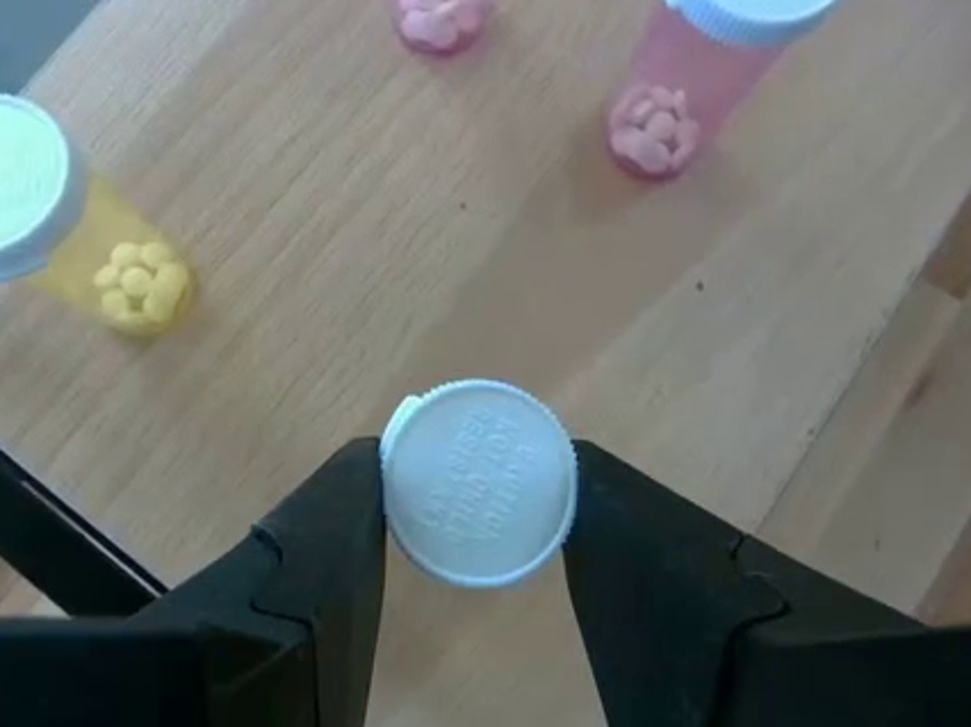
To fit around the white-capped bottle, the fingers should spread 0.024 m.
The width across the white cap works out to 0.024 m.
